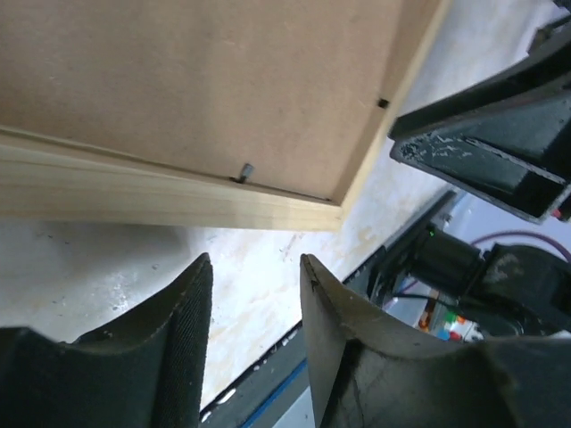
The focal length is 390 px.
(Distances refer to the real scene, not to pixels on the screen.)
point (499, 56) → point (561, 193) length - 26 centimeters
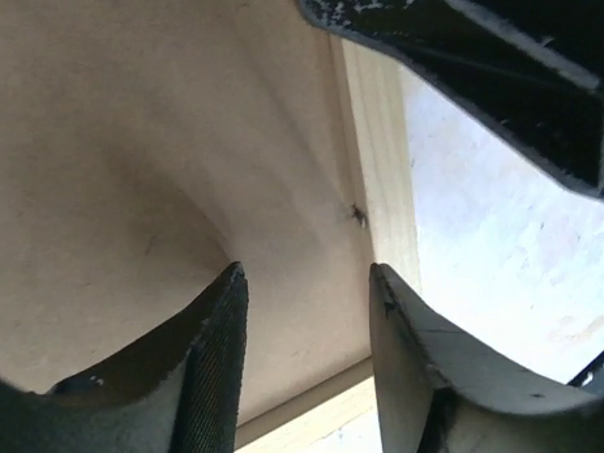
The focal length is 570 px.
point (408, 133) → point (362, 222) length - 3 centimeters
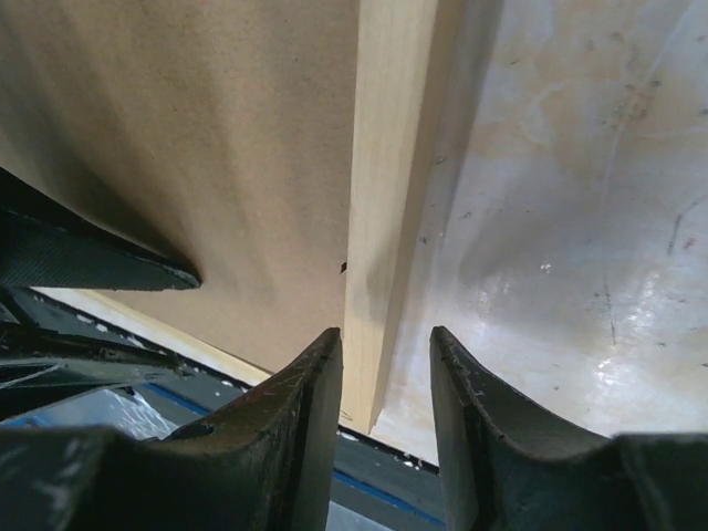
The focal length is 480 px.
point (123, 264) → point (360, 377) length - 10 centimeters
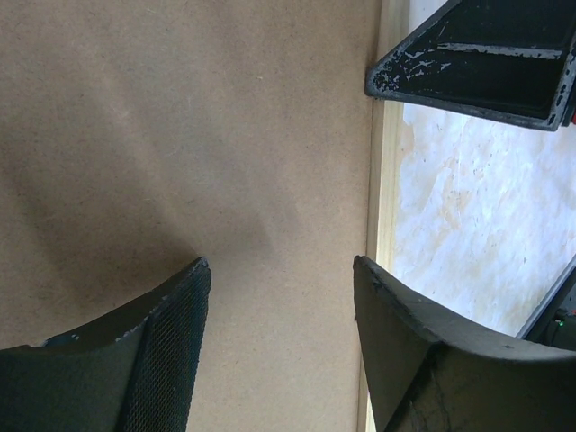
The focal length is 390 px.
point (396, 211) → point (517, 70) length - 11 centimeters
